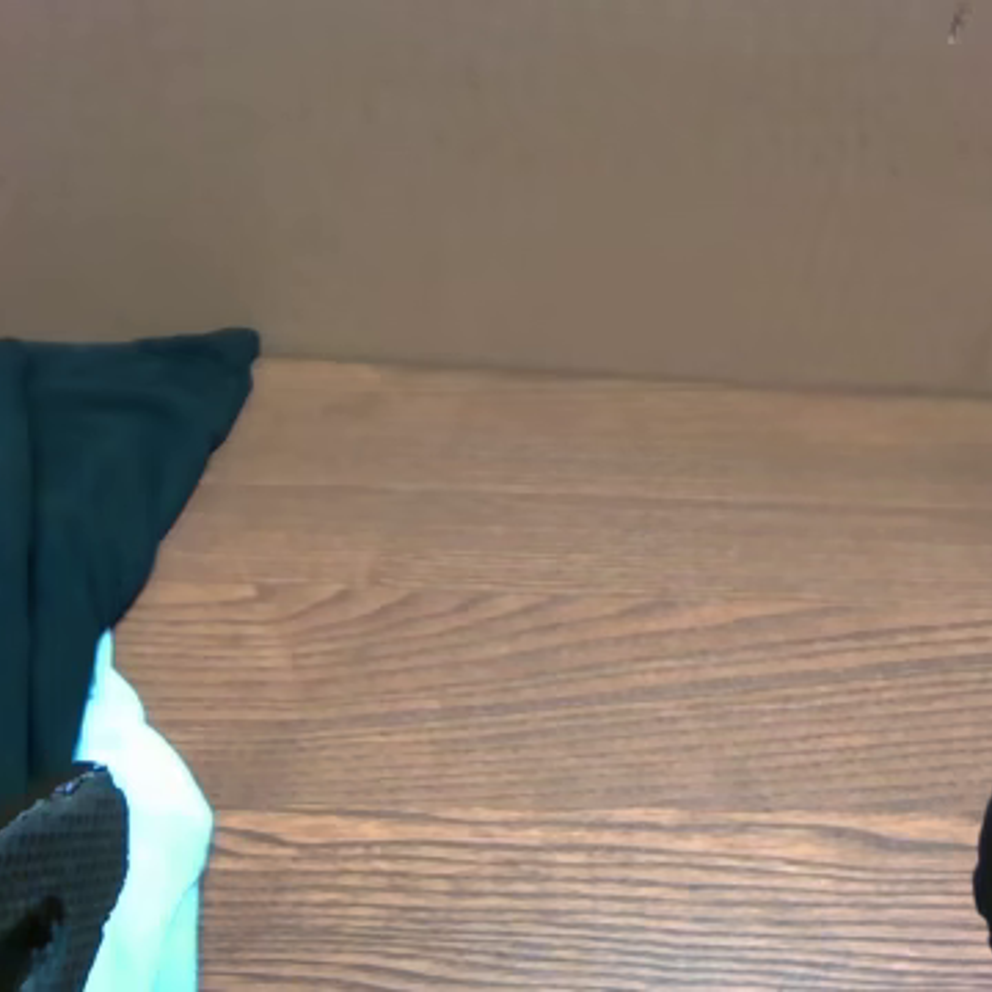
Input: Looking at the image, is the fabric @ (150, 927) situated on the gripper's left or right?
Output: left
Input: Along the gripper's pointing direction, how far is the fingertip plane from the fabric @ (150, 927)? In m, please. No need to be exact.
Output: 0.10 meters
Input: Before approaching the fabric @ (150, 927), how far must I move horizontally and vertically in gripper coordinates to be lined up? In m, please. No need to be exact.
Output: 0.11 meters left, 0.14 meters down
